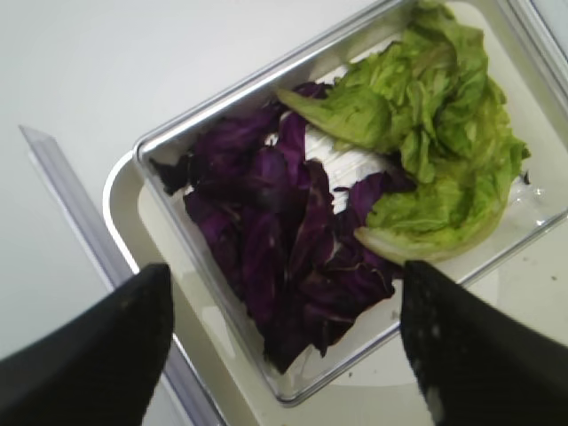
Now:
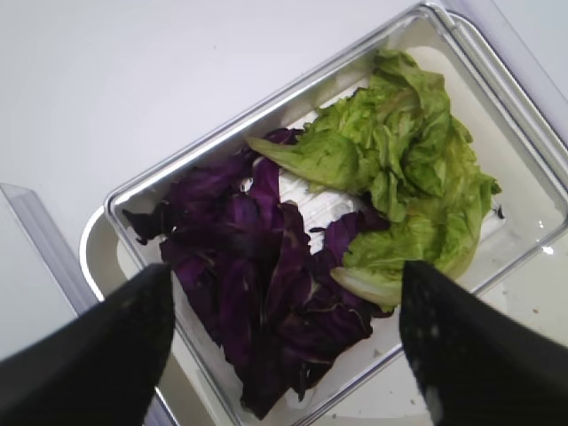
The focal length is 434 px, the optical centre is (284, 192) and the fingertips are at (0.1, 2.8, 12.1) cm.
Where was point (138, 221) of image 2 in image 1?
[164, 171]
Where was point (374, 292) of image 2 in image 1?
[398, 253]
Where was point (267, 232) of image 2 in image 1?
[293, 189]
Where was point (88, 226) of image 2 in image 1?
[111, 175]
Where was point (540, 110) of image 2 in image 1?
out of view
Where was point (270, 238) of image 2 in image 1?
[296, 194]
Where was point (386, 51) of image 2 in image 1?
[425, 3]
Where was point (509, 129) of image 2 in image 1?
[550, 91]
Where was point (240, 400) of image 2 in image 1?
[262, 354]
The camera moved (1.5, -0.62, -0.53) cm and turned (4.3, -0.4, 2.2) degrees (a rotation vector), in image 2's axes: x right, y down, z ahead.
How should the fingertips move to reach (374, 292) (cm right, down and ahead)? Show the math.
Match in image 1: (398, 253)
Lens distortion: small
Corrected for the turn = (398, 253) rotated by (-4.3, 0.4, -2.2) degrees = (406, 282)
Shift in x = 406 - 374 = 32 px
Pixels from centre = 406 - 284 = 122 px
Depth = (focal length * move right - pixels from centre * move ahead) / shift = (434 * 1.5 - 122 * (-0.53)) / 32 = (651 - (-64.66)) / 32 = 715.66 / 32 = 22.4 cm
Right of the camera = (x - centre x) * depth / focal length = (374 - 284) * 22.4 / 434 = 4.6 cm
Down from the camera = (y - centre y) * depth / focal length = (292 - 192) * 22.4 / 434 = 5.2 cm
From the fingertips = (right, down, depth) - fingertips = (4.6, 5.2, 22.4) - (0.1, 2.8, 12.1) = (4.5, 2.4, 10.3) cm
Would closing now pinch that exact spot? no
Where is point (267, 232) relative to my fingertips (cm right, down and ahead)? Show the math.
Match in image 1: (293, 189)
Lens distortion: small
Corrected for the turn = (293, 189) rotated by (-4.3, 0.4, -2.2) degrees = (297, 221)
Shift in x = 297 - 267 = 30 px
Pixels from centre = 297 - 284 = 13 px
Depth = (focal length * move right - pixels from centre * move ahead) / shift = (434 * 1.5 - 13 * (-0.53)) / 30 = (651 - (-6.89)) / 30 = 657.89 / 30 = 21.9 cm
Right of the camera = (x - centre x) * depth / focal length = (267 - 284) * 21.9 / 434 = -0.9 cm
Down from the camera = (y - centre y) * depth / focal length = (232 - 192) * 21.9 / 434 = 2.0 cm
From the fingertips = (right, down, depth) - fingertips = (-0.9, 2.0, 21.9) - (0.1, 2.8, 12.1) = (-1.0, -0.8, 9.8) cm
Would closing now pinch that exact spot? no
